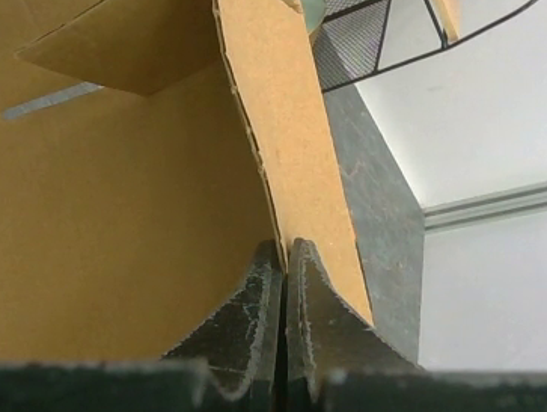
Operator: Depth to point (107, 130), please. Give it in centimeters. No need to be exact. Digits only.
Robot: 20
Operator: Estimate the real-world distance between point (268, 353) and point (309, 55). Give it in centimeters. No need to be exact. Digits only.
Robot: 11
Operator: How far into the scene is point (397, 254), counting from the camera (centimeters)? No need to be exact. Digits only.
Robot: 72
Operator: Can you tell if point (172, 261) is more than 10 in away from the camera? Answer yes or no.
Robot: No.
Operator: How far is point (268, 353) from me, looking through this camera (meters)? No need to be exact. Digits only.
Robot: 0.08
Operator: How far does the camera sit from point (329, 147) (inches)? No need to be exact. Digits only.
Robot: 7
